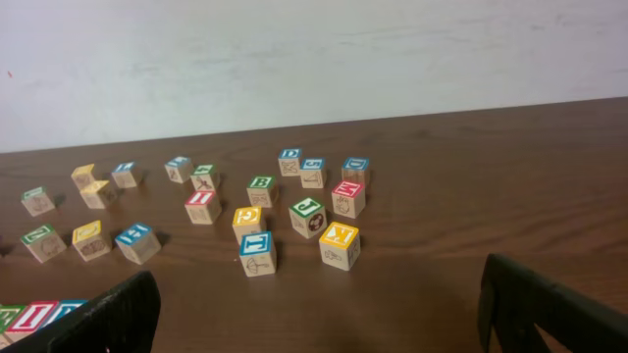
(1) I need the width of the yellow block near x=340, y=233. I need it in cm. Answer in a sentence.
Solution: A gripper closing on the yellow block near x=340, y=233 needs an opening of about 3.0 cm.
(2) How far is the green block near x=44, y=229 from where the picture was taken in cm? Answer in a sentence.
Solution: Judging by eye, the green block near x=44, y=229 is 38.7 cm from the camera.
